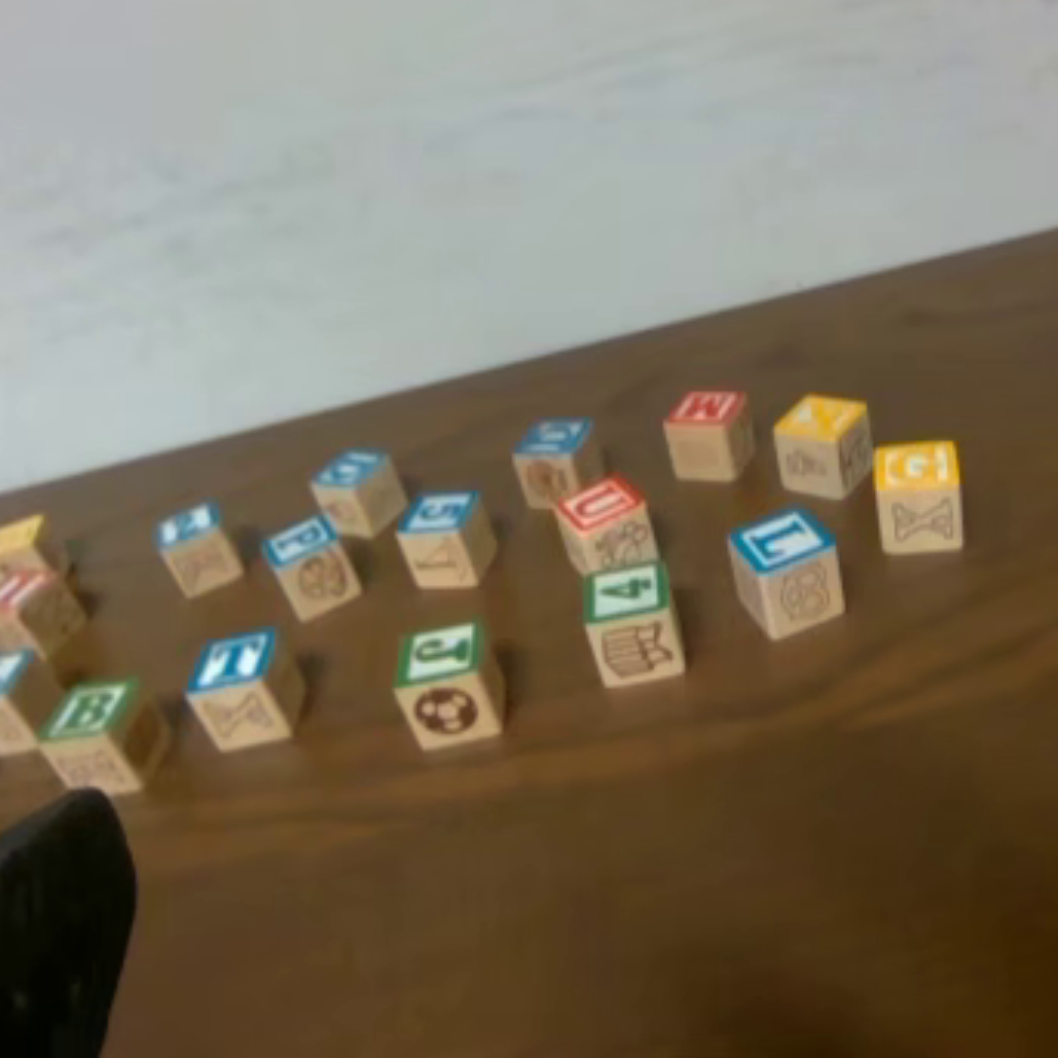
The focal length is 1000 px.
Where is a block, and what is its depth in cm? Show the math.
Pixel: (781, 547)
Edge pixels: (767, 520), (808, 626)
Apparent span = √((808 - 767)² + (626 - 520)²) = 114 px
Physical span ≈ 4.0 cm
Distance = focal length · physical span / apparent span = 1000 · 4.0 / 114 = 35.1 cm
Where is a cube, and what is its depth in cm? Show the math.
Pixel: (630, 596)
Edge pixels: (619, 568), (644, 679)
Apparent span = √((644 - 619)² + (679 - 568)²) = 114 px
Physical span ≈ 4.0 cm
Distance = focal length · physical span / apparent span = 1000 · 4.0 / 114 = 35.1 cm
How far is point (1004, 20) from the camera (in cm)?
52.1
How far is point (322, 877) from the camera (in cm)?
31.5
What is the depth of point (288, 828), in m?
0.336
